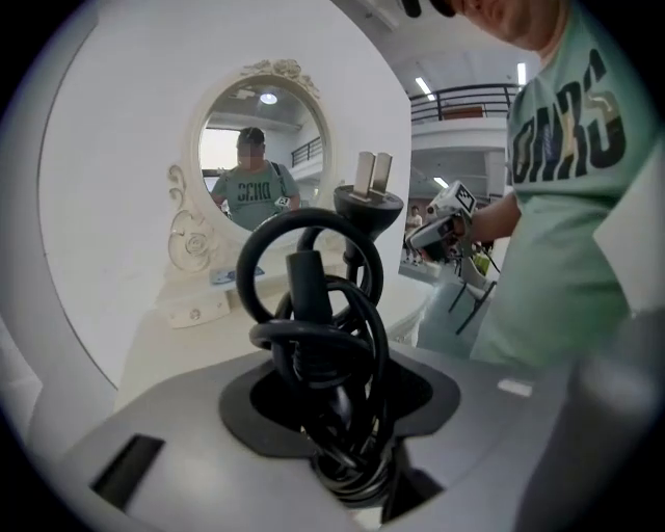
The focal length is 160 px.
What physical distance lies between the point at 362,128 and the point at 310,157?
1.176ft

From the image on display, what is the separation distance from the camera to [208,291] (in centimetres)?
32.0

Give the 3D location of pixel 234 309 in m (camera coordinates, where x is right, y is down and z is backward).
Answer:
(-0.295, 0.127, -0.403)

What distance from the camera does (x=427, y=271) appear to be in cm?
301.6

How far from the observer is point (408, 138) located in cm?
95.4

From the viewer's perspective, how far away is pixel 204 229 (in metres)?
0.365

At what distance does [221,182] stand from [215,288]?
1.047ft

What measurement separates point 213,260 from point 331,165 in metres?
0.553

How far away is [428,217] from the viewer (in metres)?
0.328

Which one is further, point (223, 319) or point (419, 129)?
point (419, 129)

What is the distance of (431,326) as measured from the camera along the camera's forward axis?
137.7 centimetres

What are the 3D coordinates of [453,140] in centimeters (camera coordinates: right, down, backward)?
(203.7, -216.3, -188.8)

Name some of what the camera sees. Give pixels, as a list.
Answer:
- coiled black cord (322,343)

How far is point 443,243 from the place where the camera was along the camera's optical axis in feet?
0.965

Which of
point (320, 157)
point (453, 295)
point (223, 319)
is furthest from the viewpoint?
point (453, 295)

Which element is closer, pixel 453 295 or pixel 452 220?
pixel 452 220

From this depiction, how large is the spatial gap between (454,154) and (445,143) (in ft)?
1.345

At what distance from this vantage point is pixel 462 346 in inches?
42.76
